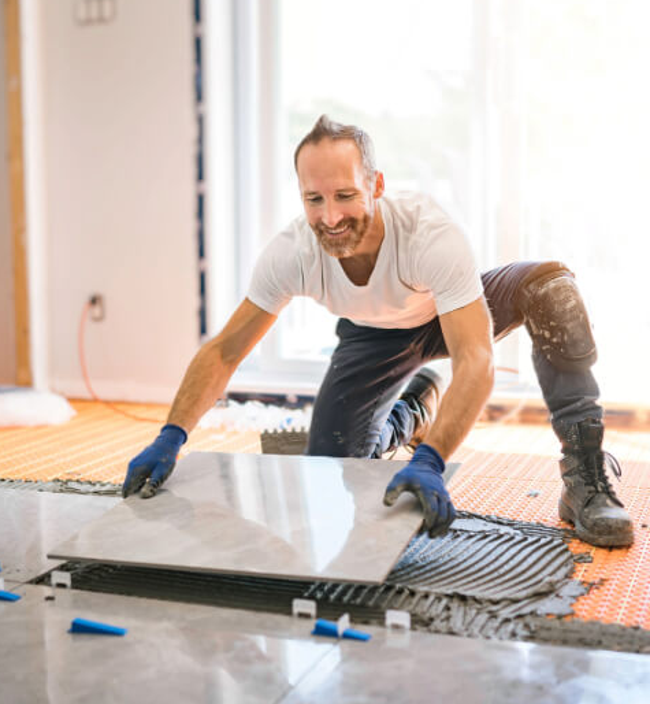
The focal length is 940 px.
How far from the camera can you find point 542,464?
114 inches

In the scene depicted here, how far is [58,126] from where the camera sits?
420 centimetres

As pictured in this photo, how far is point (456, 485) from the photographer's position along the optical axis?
8.50ft

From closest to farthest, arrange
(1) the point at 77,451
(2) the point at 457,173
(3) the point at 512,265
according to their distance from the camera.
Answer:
(3) the point at 512,265 → (1) the point at 77,451 → (2) the point at 457,173

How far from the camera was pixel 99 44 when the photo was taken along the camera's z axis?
4.09 metres

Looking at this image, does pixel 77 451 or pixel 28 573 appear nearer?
pixel 28 573

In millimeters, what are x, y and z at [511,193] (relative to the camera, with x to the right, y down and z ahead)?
(731, -621, 3691)

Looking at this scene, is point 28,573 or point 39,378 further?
point 39,378

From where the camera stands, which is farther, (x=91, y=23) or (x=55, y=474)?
(x=91, y=23)

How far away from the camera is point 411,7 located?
12.4 ft

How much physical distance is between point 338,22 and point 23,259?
1.70 meters

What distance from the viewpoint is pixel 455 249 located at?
6.59 feet

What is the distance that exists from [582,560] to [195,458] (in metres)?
0.90

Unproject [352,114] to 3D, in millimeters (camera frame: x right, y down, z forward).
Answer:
(114, -992, 3918)

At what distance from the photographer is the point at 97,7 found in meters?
4.05

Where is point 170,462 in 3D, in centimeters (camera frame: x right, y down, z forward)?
(-33, 24, 203)

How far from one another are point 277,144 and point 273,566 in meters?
2.72

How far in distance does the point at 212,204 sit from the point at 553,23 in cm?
153

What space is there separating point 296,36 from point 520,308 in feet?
7.15

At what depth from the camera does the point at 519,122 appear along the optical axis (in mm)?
3661

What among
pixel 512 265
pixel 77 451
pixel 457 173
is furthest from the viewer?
pixel 457 173

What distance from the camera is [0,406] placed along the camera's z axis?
363cm

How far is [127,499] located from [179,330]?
214 centimetres
